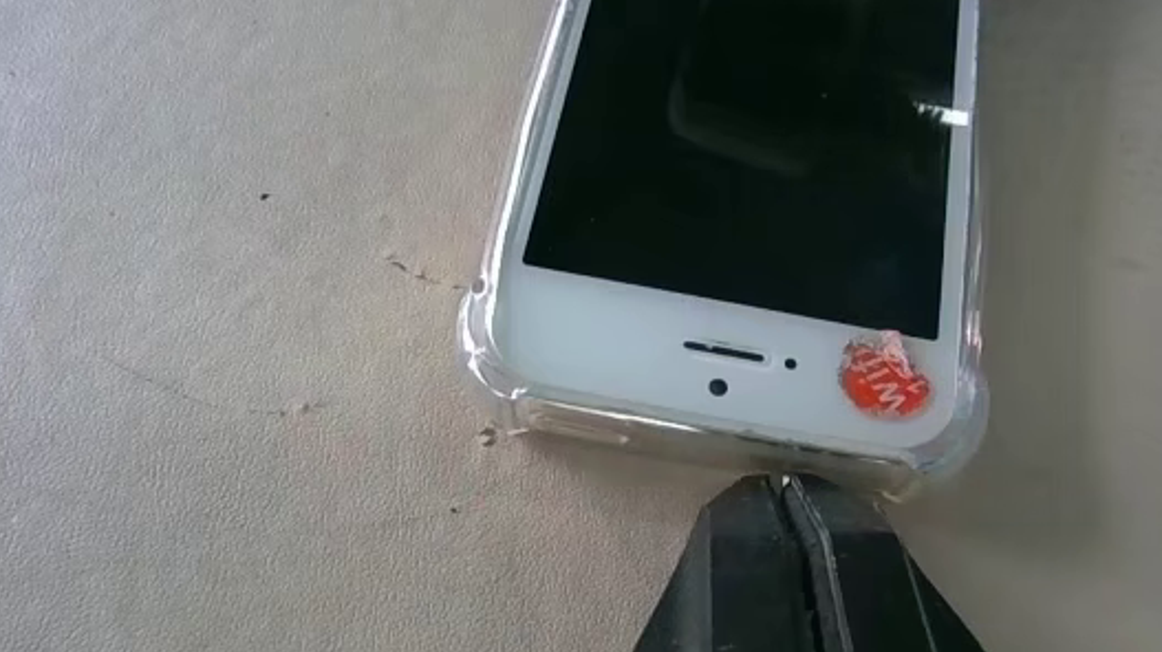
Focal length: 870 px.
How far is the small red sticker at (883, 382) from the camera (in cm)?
10.1
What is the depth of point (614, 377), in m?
0.099
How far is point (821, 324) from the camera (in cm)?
10.3
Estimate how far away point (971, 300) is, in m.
0.107
